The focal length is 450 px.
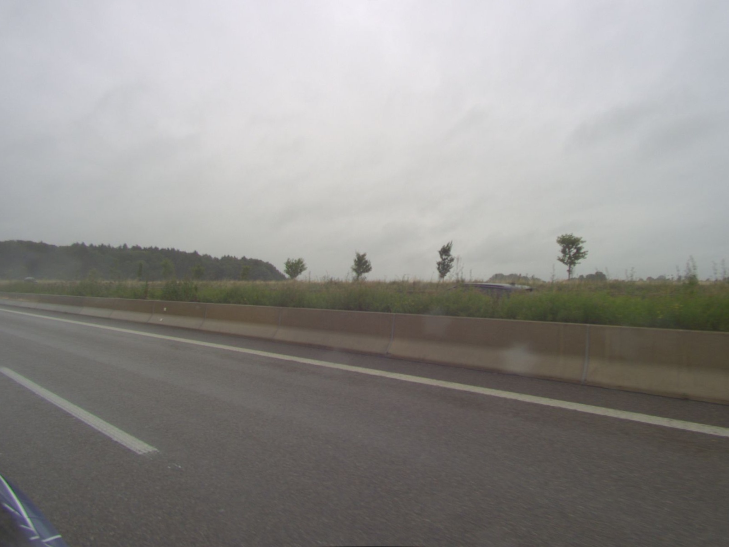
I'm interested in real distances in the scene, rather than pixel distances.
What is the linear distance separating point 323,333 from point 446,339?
3049mm

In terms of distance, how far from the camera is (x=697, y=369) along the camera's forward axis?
5.33 m

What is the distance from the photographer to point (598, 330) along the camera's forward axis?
20.2ft

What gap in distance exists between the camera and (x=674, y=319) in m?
5.72

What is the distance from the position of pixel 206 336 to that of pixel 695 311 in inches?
434

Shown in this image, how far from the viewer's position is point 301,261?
50.4 metres

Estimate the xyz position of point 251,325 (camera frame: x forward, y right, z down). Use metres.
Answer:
(11.69, -2.87, 1.28)

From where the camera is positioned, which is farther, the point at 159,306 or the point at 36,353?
the point at 159,306

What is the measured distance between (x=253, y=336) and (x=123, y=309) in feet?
28.4

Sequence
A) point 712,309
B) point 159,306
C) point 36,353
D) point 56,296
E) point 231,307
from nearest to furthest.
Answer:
point 712,309 → point 36,353 → point 231,307 → point 159,306 → point 56,296

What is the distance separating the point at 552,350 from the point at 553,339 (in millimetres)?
146

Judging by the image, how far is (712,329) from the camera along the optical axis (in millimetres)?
5341

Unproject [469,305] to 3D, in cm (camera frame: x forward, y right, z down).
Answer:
(793, 185, 55)

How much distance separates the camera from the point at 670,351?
5.56m

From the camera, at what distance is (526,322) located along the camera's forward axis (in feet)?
22.5

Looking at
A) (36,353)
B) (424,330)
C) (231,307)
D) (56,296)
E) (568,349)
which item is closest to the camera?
(568,349)

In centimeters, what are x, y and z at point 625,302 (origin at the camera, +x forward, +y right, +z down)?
(650, 379, 42)

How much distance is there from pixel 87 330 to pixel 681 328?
15.2m

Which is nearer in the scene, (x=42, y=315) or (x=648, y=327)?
(x=648, y=327)

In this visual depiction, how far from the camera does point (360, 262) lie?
44.0 meters

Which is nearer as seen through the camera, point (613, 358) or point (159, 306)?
point (613, 358)

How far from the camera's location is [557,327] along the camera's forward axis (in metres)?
6.56

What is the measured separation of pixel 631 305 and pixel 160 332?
1194 cm
